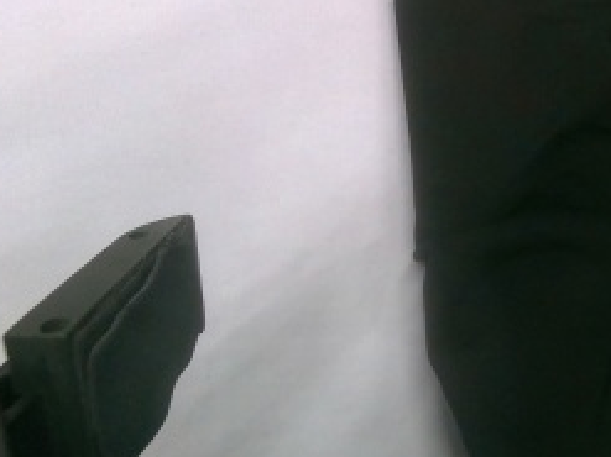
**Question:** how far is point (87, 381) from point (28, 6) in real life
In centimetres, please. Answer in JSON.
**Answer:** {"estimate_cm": 15.7}

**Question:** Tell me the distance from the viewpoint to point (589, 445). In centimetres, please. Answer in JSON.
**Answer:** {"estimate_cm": 12.8}

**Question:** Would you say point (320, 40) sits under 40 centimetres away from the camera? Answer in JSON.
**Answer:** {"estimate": true}

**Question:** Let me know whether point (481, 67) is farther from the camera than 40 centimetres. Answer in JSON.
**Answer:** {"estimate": false}

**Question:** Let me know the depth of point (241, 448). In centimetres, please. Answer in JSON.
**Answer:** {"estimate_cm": 13.2}

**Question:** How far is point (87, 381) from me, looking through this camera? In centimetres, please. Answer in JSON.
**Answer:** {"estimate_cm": 6.5}

